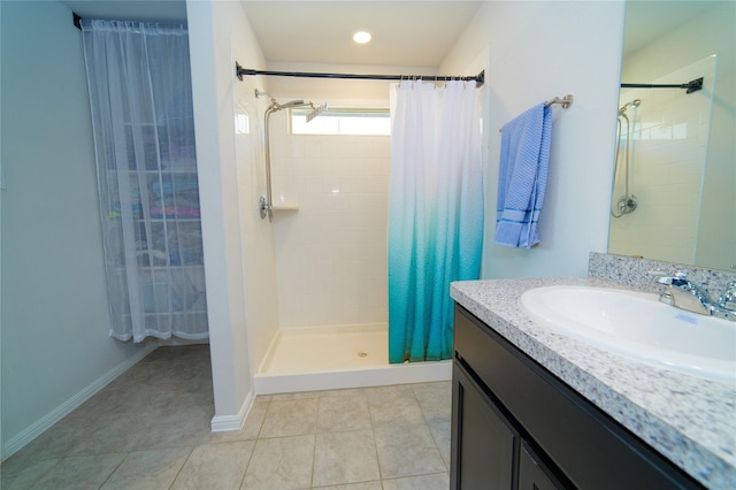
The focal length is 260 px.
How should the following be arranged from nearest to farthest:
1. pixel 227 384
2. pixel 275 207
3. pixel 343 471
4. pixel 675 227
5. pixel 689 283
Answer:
1. pixel 689 283
2. pixel 675 227
3. pixel 343 471
4. pixel 227 384
5. pixel 275 207

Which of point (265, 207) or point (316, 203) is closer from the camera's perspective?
point (265, 207)

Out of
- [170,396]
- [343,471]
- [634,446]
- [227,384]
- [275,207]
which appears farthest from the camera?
[275,207]

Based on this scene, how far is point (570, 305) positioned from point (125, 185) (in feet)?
8.07

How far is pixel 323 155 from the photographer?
239 cm

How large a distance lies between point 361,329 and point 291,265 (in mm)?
914

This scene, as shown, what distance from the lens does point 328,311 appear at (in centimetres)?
254

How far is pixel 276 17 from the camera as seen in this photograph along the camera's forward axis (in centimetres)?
173

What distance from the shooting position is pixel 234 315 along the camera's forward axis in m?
1.40

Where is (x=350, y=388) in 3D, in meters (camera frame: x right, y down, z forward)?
(-0.12, 0.95, 1.75)

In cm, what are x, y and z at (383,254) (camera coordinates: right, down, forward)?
(15, 9, 253)

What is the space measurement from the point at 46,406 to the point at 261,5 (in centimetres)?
259

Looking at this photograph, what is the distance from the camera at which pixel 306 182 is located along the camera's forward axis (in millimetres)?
2402

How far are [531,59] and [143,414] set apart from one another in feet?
9.24

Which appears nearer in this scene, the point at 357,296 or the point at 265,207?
the point at 265,207

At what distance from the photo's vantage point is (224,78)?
1.37 m

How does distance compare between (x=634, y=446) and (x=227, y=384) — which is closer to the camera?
(x=634, y=446)

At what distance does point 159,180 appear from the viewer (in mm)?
1783

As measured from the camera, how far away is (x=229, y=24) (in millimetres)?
1447

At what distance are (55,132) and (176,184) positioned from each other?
59 cm

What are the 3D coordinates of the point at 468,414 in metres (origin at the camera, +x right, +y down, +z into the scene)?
(0.30, 0.51, 0.79)

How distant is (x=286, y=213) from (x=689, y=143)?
7.72 feet

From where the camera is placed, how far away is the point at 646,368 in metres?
0.39
